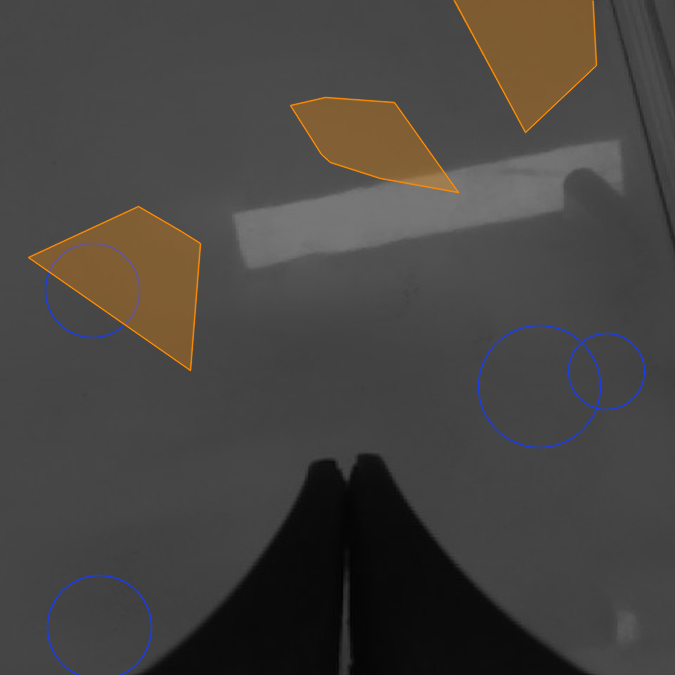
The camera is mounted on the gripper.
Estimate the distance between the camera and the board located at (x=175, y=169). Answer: About 9.2in.
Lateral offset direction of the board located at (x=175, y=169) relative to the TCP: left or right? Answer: From what I can see, left.
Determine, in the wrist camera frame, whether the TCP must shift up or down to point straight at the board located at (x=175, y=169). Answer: It has to go up to point at the board located at (x=175, y=169).
